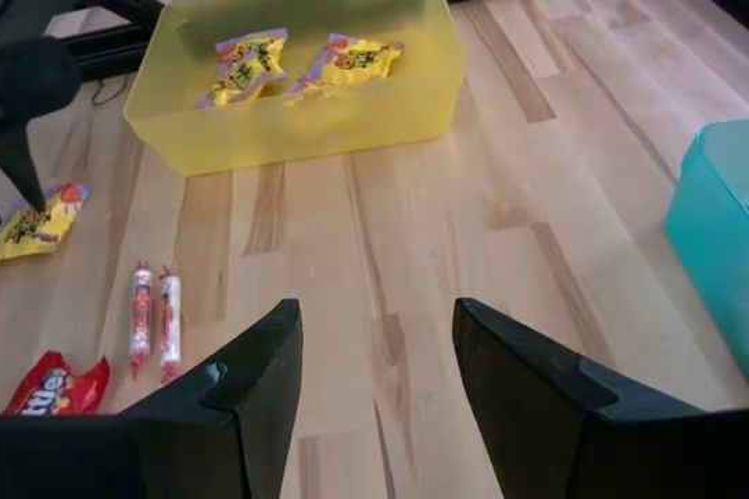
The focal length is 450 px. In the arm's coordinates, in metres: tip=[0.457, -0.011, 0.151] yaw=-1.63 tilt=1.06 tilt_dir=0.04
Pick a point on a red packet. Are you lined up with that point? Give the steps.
Red packet: at (54, 392)
Spot straight below the gripper: (420, 474)
Offset right in the image ≈ -0.207 m
Offset up in the image ≈ 0.046 m
Image right, in the arm's axes = (cos(yaw), sin(yaw)) = (cos(-1.63), sin(-1.63)) = (-0.059, -0.998)
Image up, in the arm's axes = (-sin(yaw), cos(yaw)) = (0.998, -0.059)
Move = offset right × image right + offset up × image up = -0.207 × (-0.059, -0.998) + 0.046 × (0.998, -0.059) = (0.058, 0.204) m
Target = tip + move = (0.457, -0.011) + (0.058, 0.204) = (0.515, 0.193) m
Length of the move = √(0.058² + 0.204²) = 0.212 m
Lined up (within 0.02 m)? 0.212 ≥ 0.02, so no
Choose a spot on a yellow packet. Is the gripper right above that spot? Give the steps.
Yellow packet: at (36, 229)
Spot straight below the gripper: (420, 474)
Offset right in the image ≈ -0.280 m
Offset up in the image ≈ 0.181 m
Image right, in the arm's axes = (cos(yaw), sin(yaw)) = (cos(-1.63), sin(-1.63)) = (-0.059, -0.998)
Image up, in the arm's axes = (-sin(yaw), cos(yaw)) = (0.998, -0.059)
Move = offset right × image right + offset up × image up = -0.280 × (-0.059, -0.998) + 0.181 × (0.998, -0.059) = (0.197, 0.269) m
Target = tip + move = (0.457, -0.011) + (0.197, 0.269) = (0.654, 0.258) m
Length of the move = √(0.197² + 0.269²) = 0.333 m
Lined up (within 0.02 m)? 0.333 ≥ 0.02, so no
